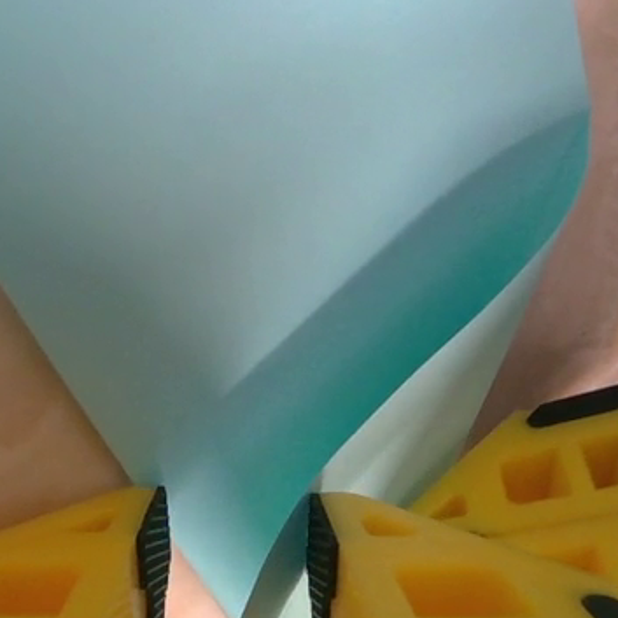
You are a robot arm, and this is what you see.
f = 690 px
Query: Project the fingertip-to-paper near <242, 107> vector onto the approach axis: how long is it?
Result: Approx. 0.019 metres
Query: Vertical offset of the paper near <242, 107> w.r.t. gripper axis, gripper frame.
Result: 0.052 metres up
